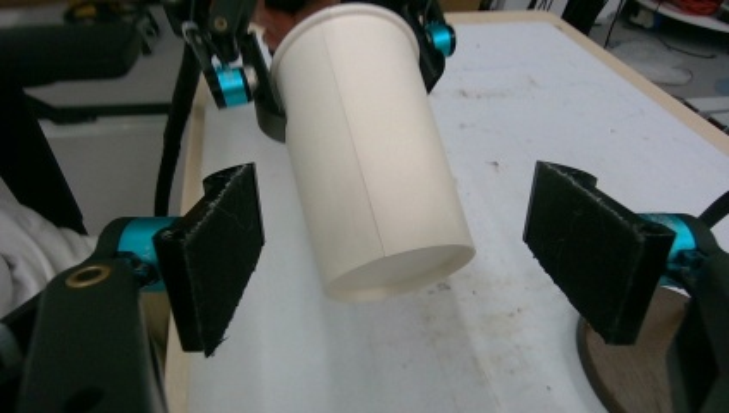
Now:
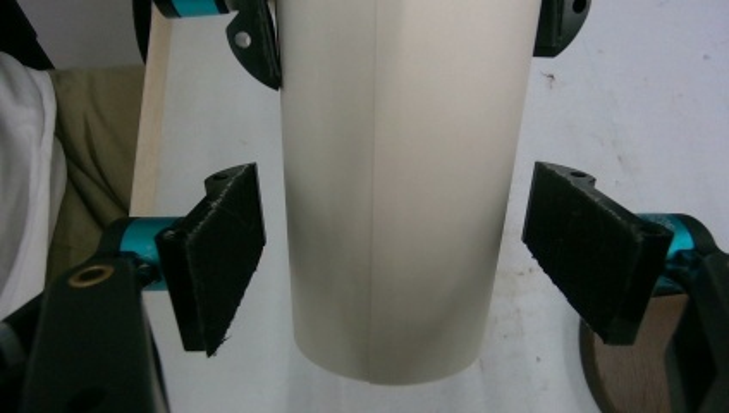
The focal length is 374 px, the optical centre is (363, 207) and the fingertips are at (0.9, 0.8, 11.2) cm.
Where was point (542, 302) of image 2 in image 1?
[537, 335]
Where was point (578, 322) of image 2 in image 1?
[575, 329]
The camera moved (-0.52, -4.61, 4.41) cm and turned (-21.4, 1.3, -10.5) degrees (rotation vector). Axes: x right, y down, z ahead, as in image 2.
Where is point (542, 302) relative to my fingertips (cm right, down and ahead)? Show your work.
Match in image 1: (537, 335)
Lens distortion: small
Corrected for the turn = (537, 335) rotated by (21.4, -1.3, 10.5) degrees = (504, 217)
Shift in y = 217 − 302 = -85 px
Pixels from centre = 217 − 207 = 10 px
Depth = (focal length × move down − pixels from centre × move ahead) / shift = (374 × (-4.61) − 10 × 4.41) / (-85) = (-1724.14 − 44.1) / (-85) = -1768.24 / (-85) = 20.8 cm
Right of the camera = (x − centre x) × depth / focal length = (542 − 363) × 20.8 / 374 = 10.0 cm
Down from the camera = (y − centre y) × depth / focal length = (302 − 207) × 20.8 / 374 = 5.3 cm
Offset = (right, down, depth) − fingertips = (10.0, 5.3, 20.8) − (0.9, 0.8, 11.2) = (9.1, 4.5, 9.6) cm
Would closing now pinch that exact spot? no
